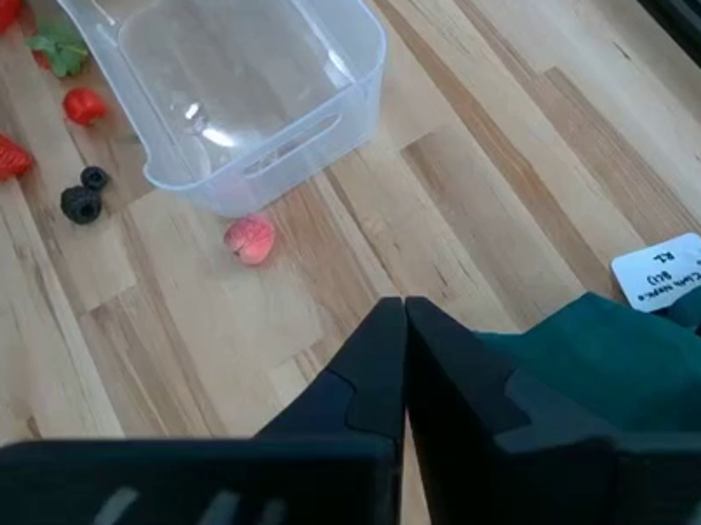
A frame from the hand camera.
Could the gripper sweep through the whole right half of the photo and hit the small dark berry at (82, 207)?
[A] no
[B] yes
A

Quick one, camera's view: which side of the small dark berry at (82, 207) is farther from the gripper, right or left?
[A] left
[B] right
A

